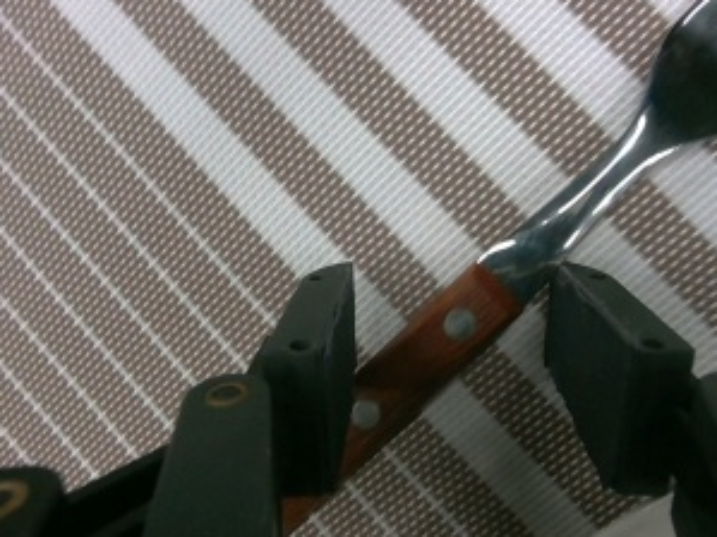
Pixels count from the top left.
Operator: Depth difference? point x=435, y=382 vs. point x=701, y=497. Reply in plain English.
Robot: It's 3.6 cm farther away.
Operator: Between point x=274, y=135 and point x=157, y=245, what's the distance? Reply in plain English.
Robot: 3.9 cm or so.
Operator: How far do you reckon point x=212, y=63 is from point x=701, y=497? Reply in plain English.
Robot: I'd say 12.1 cm.
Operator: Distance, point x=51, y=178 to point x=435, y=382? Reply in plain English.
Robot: They're about 10.5 cm apart.
